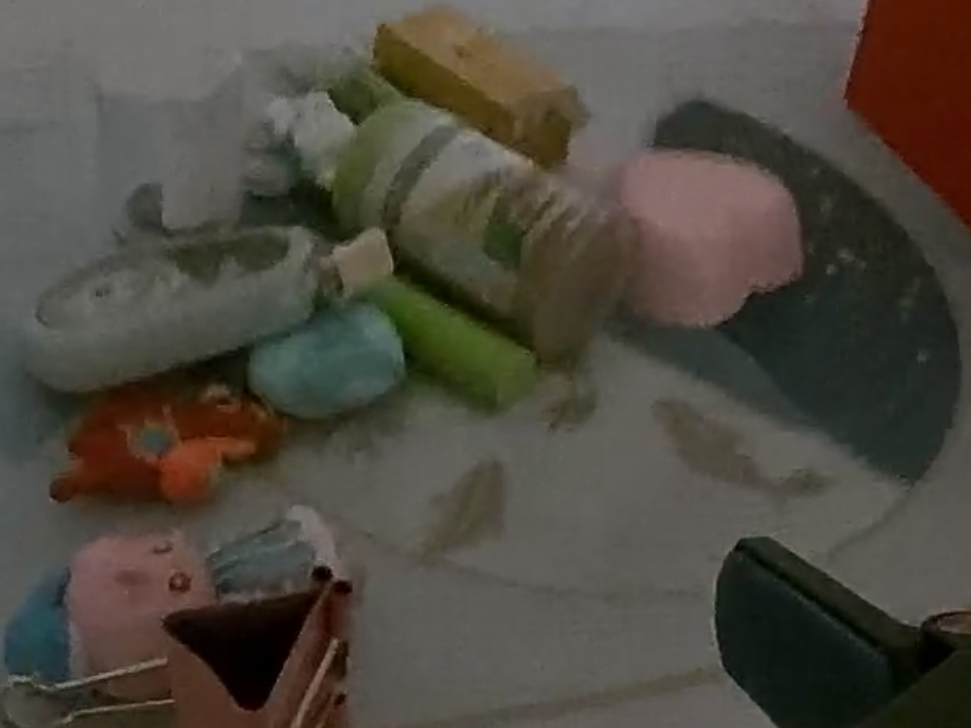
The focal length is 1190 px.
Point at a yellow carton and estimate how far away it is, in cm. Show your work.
Location: (479, 75)
Edge pixels: (381, 25), (577, 132)
Apparent size = sqrt((577 - 381)^2 + (132 - 25)^2) = 223 px
Physical size: about 7.4 cm
Depth = focal length * physical size / apparent size = 1190 * 7.4 / 223 = 39.5 cm
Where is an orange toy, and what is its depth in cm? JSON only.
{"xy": [170, 440], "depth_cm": 26.5}
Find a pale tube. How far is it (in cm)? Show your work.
Location: (179, 306)
Edge pixels: (22, 348), (385, 243)
Apparent size = sqrt((385 - 22)^2 + (348 - 243)^2) = 378 px
Physical size: about 9.2 cm
Depth = focal length * physical size / apparent size = 1190 * 9.2 / 378 = 29.0 cm
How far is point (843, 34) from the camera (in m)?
0.47
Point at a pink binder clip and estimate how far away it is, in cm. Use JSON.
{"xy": [260, 692], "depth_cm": 19.2}
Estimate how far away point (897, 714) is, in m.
0.08
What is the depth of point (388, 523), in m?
0.27
